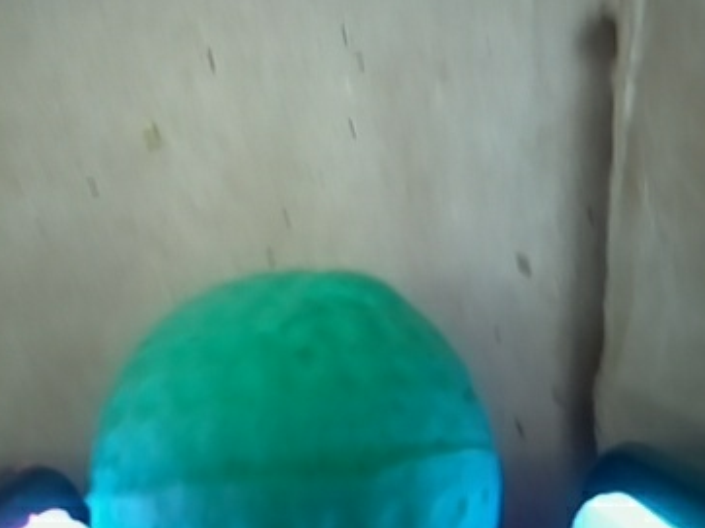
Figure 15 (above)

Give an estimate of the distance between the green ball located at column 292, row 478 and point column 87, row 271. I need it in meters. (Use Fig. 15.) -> 0.037
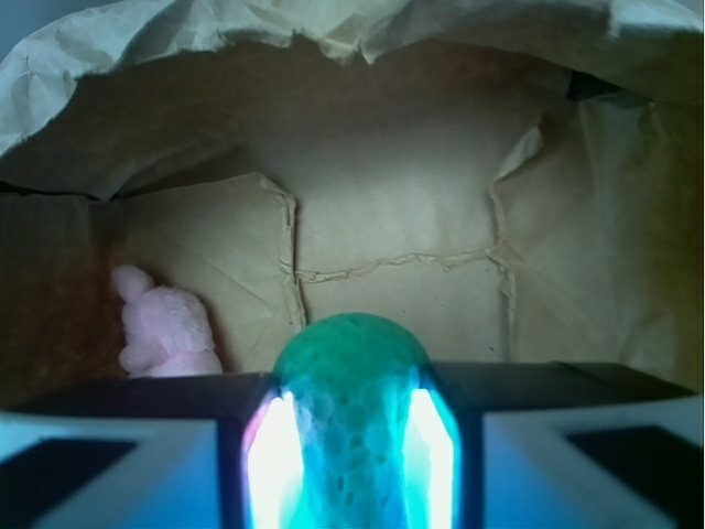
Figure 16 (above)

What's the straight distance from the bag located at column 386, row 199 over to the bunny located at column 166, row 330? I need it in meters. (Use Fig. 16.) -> 0.119
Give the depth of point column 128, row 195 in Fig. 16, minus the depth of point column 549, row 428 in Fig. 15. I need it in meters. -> 0.108
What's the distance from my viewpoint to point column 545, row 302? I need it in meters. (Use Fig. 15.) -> 0.083
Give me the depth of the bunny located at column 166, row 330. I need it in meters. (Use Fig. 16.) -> 0.156
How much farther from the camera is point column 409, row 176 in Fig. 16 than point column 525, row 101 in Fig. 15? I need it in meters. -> 0.094
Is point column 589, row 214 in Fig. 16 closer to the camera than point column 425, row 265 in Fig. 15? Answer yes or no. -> No
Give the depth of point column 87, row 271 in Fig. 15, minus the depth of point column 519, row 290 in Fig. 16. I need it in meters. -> -0.095
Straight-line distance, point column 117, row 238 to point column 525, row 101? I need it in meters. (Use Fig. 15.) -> 0.054
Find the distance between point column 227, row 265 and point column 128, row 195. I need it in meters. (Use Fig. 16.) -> 0.067
